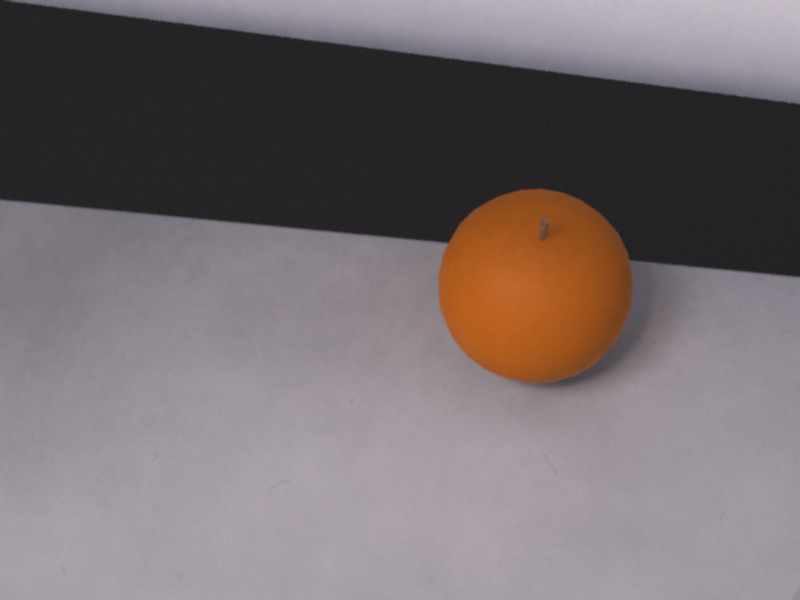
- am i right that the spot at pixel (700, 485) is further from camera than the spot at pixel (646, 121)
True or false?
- False.
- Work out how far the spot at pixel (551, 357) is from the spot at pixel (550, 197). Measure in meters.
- 0.05 m.
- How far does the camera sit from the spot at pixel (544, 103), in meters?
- 1.68 m.
